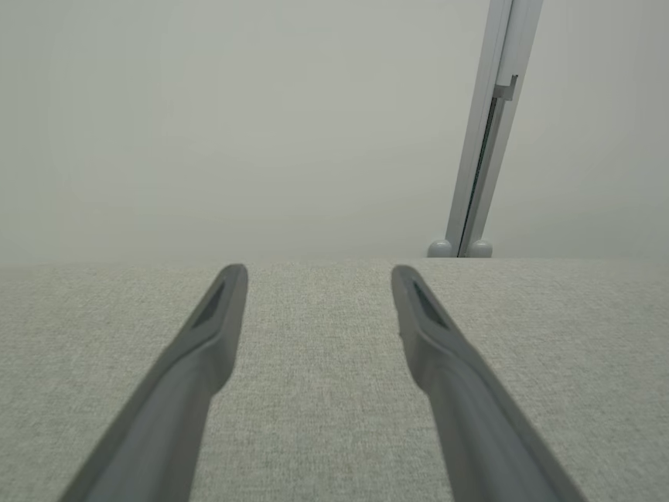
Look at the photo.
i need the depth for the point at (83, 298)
27.9 cm.
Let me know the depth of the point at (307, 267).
32.9 cm.
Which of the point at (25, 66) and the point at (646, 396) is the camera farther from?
The point at (25, 66).
